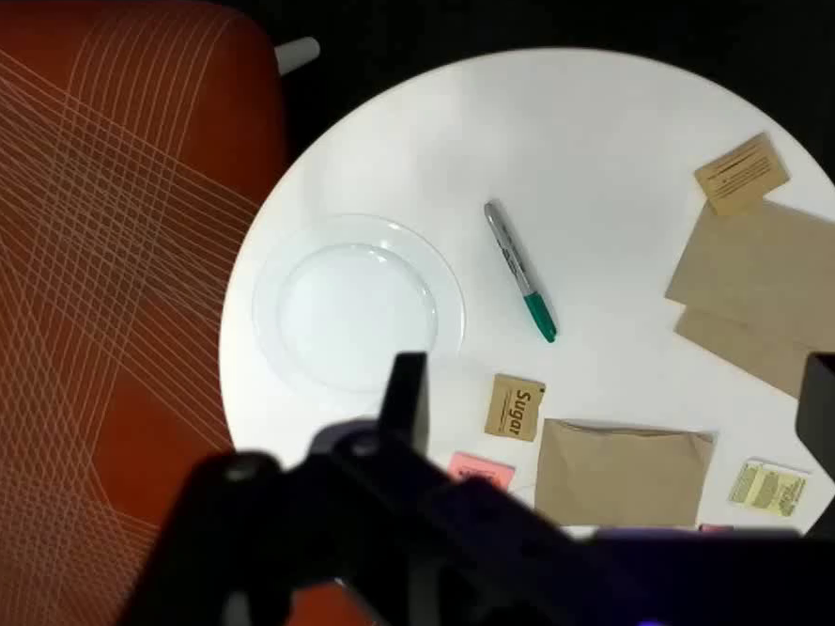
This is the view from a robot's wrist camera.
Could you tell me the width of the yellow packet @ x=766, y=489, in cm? ~6.5 cm
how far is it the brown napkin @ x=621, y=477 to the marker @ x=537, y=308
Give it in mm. ~198 mm
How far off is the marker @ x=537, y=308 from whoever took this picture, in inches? ~23.5 in
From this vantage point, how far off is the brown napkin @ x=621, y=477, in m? ~0.665 m
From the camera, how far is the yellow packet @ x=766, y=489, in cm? ~66.8 cm
